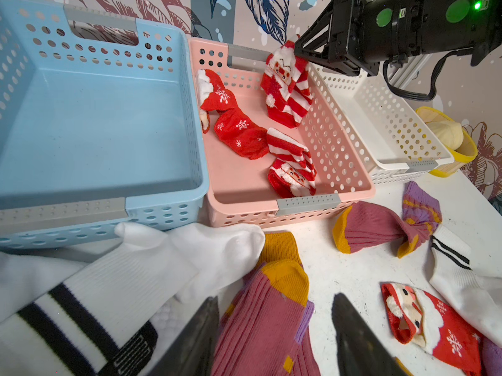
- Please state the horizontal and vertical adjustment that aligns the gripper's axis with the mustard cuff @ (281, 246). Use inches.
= right: 0.4, down: 4.0
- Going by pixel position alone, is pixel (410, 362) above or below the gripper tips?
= below
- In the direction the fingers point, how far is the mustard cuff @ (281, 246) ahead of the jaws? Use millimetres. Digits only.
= 145
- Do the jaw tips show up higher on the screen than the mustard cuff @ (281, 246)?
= no
